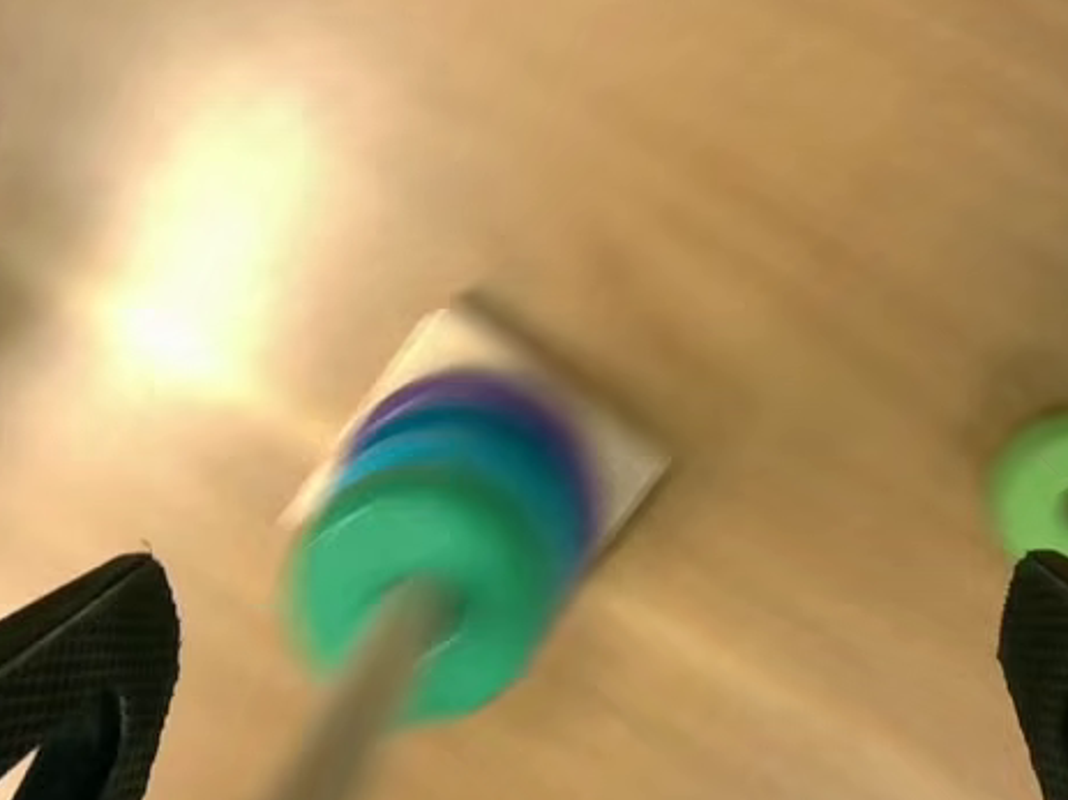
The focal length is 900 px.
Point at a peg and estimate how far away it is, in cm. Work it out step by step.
Location: (381, 660)
Opposite edges: (330, 694), (390, 731)
Size in pixels = √((390 - 330)² + (731 - 694)²) = 70 px
Physical size ≈ 1.2 cm
Depth = focal length · physical size / size in pixels = 900 · 1.2 / 70 = 15.4 cm
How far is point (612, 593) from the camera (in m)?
0.294
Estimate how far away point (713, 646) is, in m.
0.295
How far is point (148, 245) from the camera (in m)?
0.287
